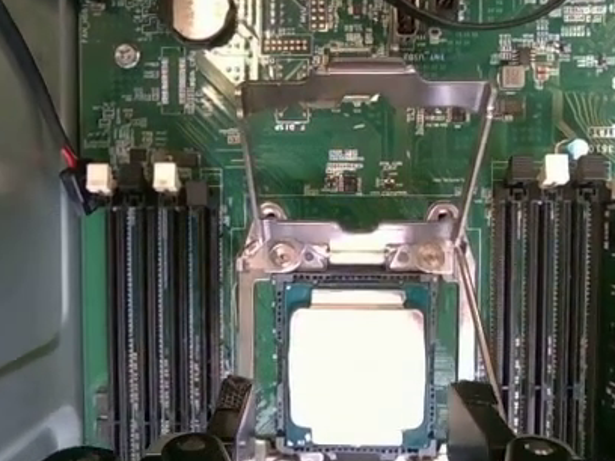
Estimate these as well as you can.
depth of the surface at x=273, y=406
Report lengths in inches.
approx. 7.6 in
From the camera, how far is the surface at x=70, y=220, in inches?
approx. 7.4 in
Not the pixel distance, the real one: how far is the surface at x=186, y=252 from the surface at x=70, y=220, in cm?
approx. 3.8 cm
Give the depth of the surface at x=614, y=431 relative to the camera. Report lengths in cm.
approx. 17.7 cm
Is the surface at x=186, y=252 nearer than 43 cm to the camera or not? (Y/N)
Y
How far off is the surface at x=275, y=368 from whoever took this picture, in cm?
approx. 19.3 cm
